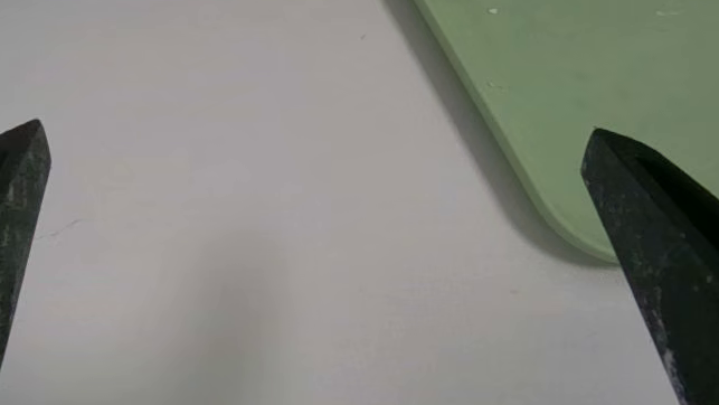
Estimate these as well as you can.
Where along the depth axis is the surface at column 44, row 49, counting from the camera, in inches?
10.1 in
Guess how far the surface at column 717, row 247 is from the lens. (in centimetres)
10.0 cm
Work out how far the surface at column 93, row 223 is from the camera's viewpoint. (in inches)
9.4 in
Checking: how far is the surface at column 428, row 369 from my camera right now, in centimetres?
23.4 cm
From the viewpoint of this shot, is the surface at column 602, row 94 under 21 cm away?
nope
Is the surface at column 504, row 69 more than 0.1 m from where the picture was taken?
yep
